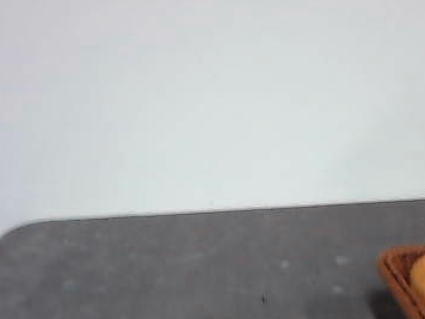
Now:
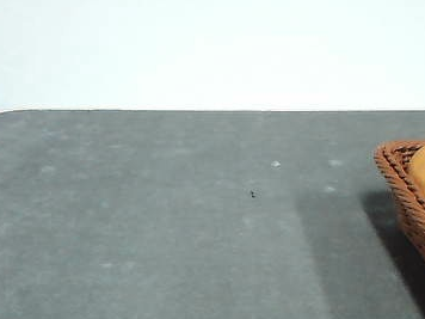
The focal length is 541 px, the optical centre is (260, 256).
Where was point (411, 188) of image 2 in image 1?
[413, 301]
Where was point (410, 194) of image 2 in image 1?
[412, 308]
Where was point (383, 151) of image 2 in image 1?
[385, 259]
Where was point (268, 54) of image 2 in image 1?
[272, 157]
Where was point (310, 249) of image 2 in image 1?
out of view
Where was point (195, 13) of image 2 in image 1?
[202, 126]
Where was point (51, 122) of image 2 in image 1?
[71, 231]
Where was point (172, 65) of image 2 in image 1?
[183, 172]
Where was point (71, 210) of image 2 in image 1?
out of view
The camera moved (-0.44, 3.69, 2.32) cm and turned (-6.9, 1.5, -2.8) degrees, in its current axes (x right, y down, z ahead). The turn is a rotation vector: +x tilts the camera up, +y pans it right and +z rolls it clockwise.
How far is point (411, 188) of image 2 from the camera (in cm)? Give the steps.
Match in image 1: (413, 301)
Lens distortion: small
Without the rotation = (413, 301) rotated by (6.9, -1.5, 2.8) degrees = (397, 243)
Shift in y = 243 − 188 = 55 px
Pixels from centre = 243 − 256 = -13 px
Depth = (focal length × move down − pixels from centre × move ahead) / shift = (541 × 3.69 − (-13) × 2.32) / 55 = (1996.29 − (-30.16)) / 55 = 2026.45 / 55 = 36.8 cm
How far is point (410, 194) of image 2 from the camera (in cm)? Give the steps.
Match in image 1: (412, 308)
Lens distortion: small
Without the rotation = (412, 308) rotated by (6.9, -1.5, 2.8) degrees = (395, 250)
Shift in y = 250 − 194 = 56 px
Pixels from centre = 250 − 256 = -6 px
Depth = (focal length × move down − pixels from centre × move ahead) / shift = (541 × 3.69 − (-6) × 2.32) / 56 = (1996.29 − (-13.92)) / 56 = 2010.21 / 56 = 35.9 cm
